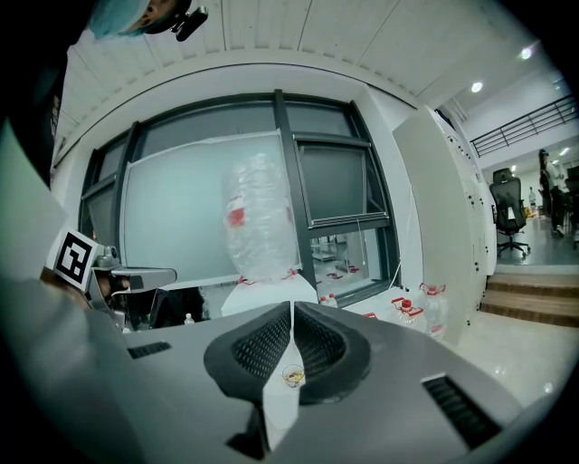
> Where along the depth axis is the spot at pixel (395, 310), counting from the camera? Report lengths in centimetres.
Estimated at 72.7 cm.
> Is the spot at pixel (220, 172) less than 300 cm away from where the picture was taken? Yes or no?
Yes
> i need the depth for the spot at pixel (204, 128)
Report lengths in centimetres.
The camera is 106.5 cm from the spot at pixel (204, 128).
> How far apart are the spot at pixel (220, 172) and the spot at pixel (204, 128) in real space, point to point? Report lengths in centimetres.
My estimate is 63.8 cm.
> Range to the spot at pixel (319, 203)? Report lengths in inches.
47.0 in from the camera.
